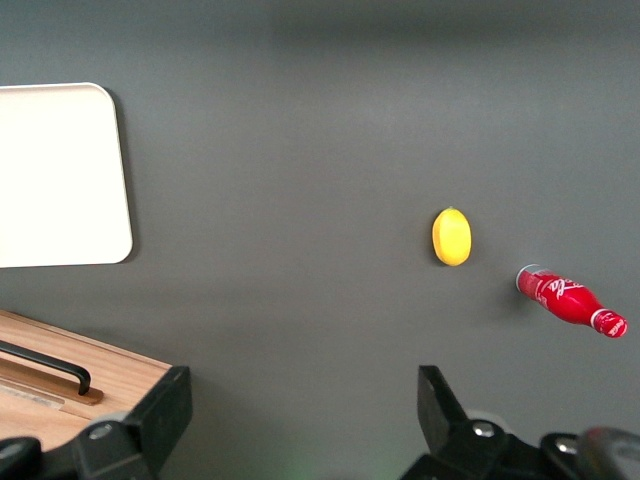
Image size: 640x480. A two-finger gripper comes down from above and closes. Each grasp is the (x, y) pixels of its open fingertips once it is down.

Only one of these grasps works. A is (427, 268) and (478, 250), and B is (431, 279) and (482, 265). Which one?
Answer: A

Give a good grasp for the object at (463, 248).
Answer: [[425, 254], [470, 218]]

